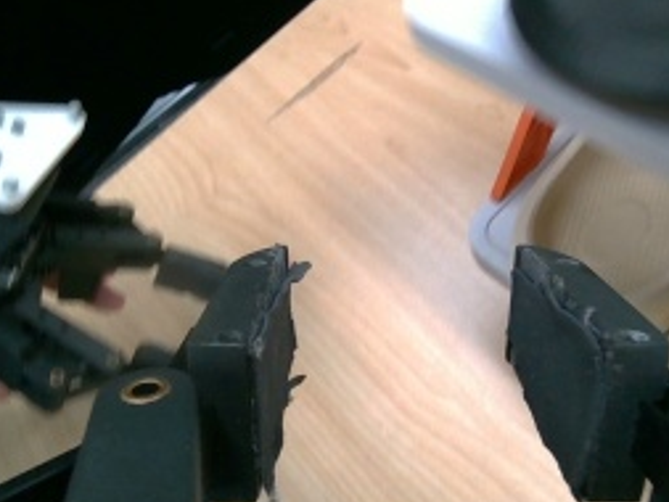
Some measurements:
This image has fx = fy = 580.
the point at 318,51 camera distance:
0.450 m
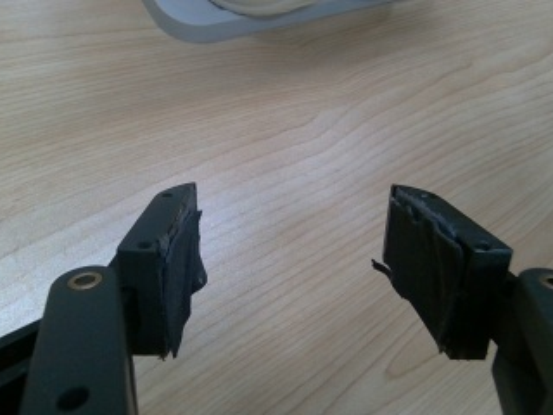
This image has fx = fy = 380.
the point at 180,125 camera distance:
0.184 m
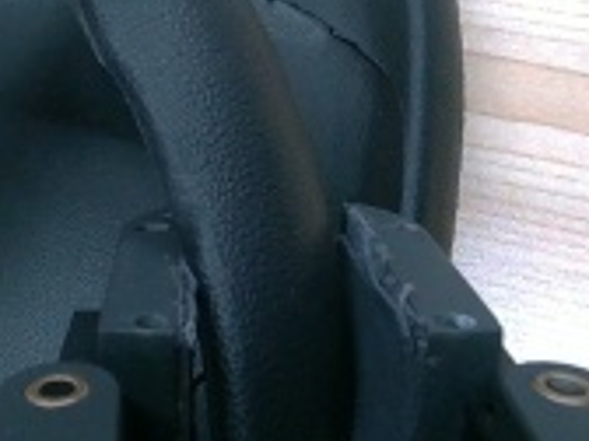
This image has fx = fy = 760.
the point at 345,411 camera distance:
0.088 m
